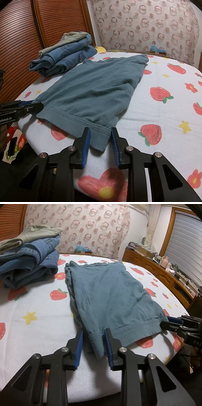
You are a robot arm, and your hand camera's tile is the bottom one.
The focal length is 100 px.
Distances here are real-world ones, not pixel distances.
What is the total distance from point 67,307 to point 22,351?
0.335ft

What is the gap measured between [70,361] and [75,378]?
0.142 feet

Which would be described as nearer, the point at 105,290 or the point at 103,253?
the point at 105,290

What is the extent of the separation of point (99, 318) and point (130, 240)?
250.6 centimetres

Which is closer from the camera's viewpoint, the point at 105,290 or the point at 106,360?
the point at 106,360

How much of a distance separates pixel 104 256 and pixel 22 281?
2.24m

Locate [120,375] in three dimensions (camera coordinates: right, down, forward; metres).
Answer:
(0.027, 0.089, 0.098)

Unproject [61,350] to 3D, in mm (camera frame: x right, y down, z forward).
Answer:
(-33, 38, 70)

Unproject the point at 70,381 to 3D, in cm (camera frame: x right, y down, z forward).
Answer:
(-3.2, 8.5, 7.8)

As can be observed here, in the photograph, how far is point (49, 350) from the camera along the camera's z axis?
9.8cm

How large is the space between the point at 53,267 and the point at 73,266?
3.19 inches

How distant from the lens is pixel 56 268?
0.645ft

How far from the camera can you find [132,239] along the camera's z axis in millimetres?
1907

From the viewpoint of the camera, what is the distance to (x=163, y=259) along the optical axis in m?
1.40

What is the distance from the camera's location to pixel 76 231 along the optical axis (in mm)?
1550

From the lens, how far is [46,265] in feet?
0.56

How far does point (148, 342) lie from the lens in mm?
148

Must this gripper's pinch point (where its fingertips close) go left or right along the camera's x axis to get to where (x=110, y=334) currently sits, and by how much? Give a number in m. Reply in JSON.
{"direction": "right", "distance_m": 0.020}

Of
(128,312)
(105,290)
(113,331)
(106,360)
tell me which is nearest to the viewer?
(106,360)

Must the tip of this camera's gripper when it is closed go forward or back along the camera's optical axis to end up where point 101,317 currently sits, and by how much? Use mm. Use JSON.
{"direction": "forward", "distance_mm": 23}

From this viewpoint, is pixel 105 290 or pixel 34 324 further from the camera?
pixel 105 290

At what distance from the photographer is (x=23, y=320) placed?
4.44 inches

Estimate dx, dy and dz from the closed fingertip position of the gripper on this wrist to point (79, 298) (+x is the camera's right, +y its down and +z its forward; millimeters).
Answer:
(-27, -51, 32)

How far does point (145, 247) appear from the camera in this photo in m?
1.66

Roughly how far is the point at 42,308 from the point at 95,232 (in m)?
2.20

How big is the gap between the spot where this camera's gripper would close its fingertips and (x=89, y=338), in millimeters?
15

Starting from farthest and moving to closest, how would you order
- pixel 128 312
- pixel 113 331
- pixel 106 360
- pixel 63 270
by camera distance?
pixel 63 270, pixel 128 312, pixel 113 331, pixel 106 360
